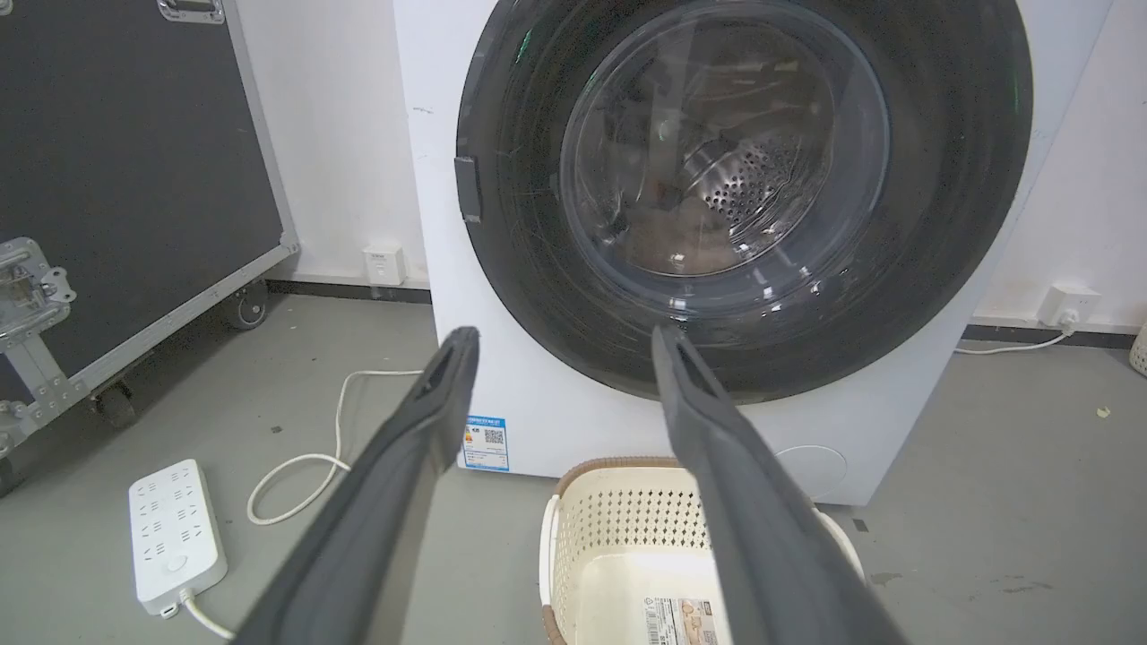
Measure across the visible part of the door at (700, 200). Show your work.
Physical span: about 48.8 cm
Edge pixels: (461, 200), (1011, 200)
Apparent span = 1011 - 461 = 550 px
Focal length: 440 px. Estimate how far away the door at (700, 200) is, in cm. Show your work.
Distance from the camera = focal length * physical span / apparent span = 440 * 48.8 / 550 = 39.0 cm
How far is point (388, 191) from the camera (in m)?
1.072
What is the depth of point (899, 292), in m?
0.411
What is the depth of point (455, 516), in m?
0.641
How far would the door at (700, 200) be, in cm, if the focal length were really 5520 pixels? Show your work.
Distance from the camera = focal length * physical span / apparent span = 5520 * 48.8 / 550 = 489.8 cm
